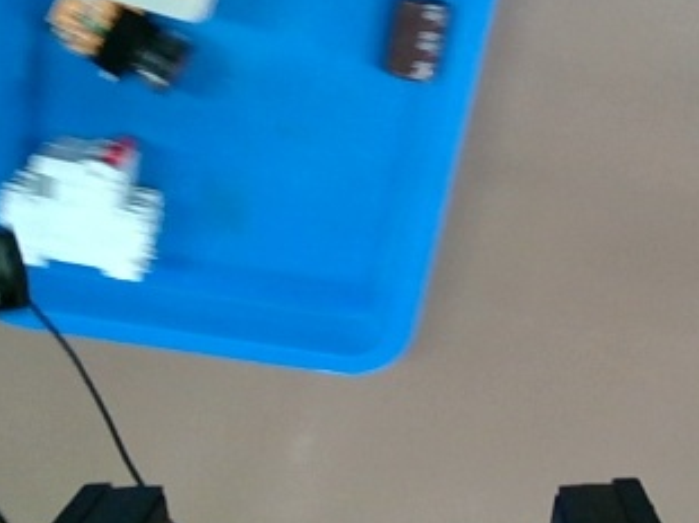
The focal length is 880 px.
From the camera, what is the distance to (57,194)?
1.595 feet

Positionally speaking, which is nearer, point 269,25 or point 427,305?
point 269,25

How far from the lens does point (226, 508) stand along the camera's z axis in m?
0.638

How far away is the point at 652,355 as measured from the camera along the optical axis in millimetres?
574

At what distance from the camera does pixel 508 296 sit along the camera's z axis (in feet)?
1.817

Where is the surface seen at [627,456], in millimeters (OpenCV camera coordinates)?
(198, 138, 615)

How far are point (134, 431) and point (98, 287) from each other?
0.118 metres

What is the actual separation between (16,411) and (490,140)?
0.357 meters

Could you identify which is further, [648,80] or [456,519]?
[456,519]

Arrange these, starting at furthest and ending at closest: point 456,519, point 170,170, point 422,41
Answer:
point 456,519
point 170,170
point 422,41

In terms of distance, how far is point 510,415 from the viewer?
59.8 centimetres

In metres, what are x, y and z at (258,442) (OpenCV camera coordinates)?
(-0.061, 0.122, 0.611)

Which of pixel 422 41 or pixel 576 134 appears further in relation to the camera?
pixel 576 134

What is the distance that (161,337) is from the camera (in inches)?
21.24

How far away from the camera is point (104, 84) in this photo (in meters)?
0.493

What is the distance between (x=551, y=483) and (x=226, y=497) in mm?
230

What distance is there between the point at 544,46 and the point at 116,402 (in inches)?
14.05

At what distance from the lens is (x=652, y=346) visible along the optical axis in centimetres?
57.1

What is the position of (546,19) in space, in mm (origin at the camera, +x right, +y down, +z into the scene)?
(109, -134, 469)

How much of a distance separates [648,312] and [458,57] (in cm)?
22.3

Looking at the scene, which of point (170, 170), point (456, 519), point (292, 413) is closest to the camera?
point (170, 170)

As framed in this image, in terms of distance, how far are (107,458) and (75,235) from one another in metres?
0.192

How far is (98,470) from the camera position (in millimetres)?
622
